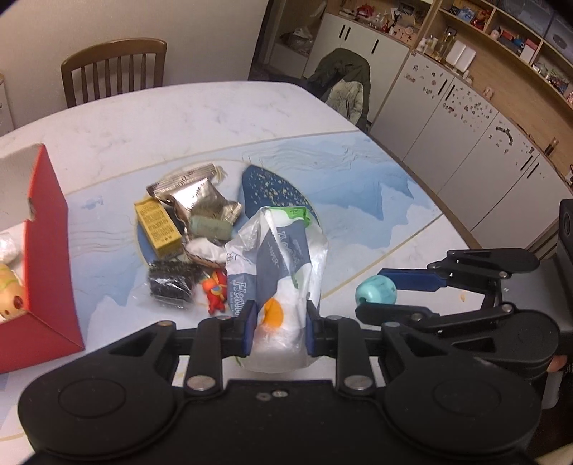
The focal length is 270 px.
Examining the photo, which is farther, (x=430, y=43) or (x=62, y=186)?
(x=430, y=43)

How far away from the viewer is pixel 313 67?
7.185 ft

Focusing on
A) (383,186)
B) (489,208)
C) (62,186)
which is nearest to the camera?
(62,186)

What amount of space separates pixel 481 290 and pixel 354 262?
0.631ft

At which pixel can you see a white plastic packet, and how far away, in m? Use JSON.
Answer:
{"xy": [282, 264], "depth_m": 0.148}

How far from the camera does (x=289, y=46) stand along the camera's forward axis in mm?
2302

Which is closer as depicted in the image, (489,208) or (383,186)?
(383,186)

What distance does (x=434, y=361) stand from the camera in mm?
62

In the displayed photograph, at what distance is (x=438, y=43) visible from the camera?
1363 millimetres

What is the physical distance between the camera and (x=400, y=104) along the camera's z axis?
1.724m

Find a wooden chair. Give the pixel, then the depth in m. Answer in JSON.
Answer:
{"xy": [114, 49], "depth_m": 0.658}

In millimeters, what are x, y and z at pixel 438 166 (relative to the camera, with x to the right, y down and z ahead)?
(1176, -579, 1687)

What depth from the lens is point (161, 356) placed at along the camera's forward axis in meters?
0.073

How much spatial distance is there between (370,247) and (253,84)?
52.5cm

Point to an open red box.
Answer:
(46, 257)

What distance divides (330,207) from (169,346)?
1.127 feet

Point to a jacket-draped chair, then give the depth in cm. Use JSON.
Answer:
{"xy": [345, 86], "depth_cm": 124.1}

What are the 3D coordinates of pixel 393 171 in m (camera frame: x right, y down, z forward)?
(0.241, -0.155, 0.522)

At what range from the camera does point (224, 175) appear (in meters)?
0.375

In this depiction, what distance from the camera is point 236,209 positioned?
0.317m

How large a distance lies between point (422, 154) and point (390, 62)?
31.09 inches
